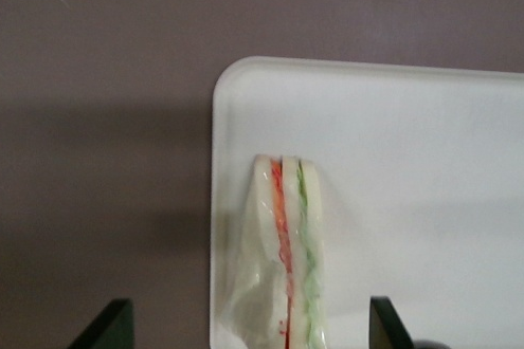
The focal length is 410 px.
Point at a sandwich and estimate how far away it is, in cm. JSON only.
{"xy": [275, 307], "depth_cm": 31.9}
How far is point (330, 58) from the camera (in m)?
0.322
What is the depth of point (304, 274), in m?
0.331
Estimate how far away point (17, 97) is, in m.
0.304
